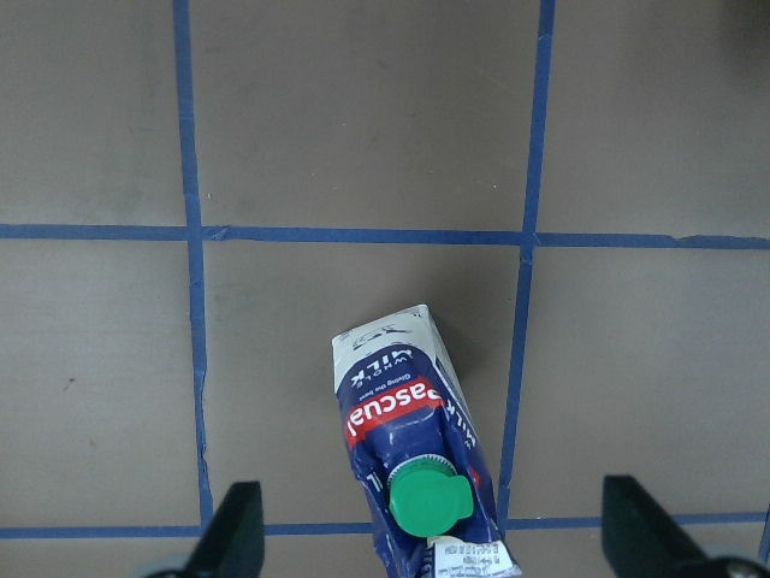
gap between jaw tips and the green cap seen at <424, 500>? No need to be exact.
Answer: 8 centimeters
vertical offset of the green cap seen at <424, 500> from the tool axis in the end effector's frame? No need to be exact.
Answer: down 4 centimeters
